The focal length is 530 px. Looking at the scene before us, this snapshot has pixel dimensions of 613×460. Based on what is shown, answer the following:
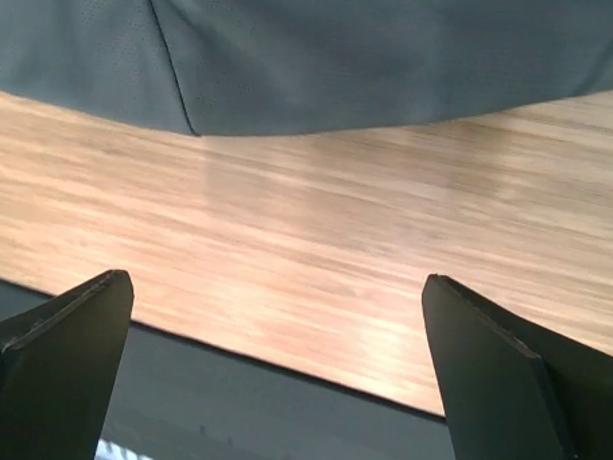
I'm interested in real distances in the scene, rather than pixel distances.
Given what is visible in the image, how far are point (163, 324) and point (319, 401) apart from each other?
0.269 feet

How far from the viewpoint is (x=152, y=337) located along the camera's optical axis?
0.839 ft

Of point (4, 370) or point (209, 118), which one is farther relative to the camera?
point (209, 118)

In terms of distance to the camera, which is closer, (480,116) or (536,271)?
(480,116)

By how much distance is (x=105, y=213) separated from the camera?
224mm

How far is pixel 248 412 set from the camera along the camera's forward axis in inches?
10.30

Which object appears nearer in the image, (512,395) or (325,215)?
(512,395)

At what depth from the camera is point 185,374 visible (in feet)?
0.859

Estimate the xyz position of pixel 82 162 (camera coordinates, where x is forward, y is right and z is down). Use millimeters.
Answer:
(212, -92, -28)

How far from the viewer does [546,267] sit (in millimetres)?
175

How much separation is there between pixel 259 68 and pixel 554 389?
4.91 inches

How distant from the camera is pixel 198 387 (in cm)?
26.4

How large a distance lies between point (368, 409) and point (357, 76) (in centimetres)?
14.8

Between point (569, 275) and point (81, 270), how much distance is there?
20.7 centimetres

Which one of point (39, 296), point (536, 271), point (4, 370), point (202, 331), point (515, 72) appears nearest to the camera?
point (4, 370)

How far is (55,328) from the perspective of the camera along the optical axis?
3.94 inches

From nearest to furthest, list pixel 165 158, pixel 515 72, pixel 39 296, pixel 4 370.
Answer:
pixel 4 370, pixel 515 72, pixel 165 158, pixel 39 296

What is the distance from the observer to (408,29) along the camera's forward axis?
0.148 m

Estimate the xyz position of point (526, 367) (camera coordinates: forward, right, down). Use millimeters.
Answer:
(89, 36, 23)

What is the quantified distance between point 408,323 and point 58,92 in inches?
6.32

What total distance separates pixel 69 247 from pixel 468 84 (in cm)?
18.8

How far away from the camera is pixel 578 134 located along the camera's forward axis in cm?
15.1

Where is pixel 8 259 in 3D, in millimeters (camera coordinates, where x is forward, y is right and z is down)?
(262, -152, 15)
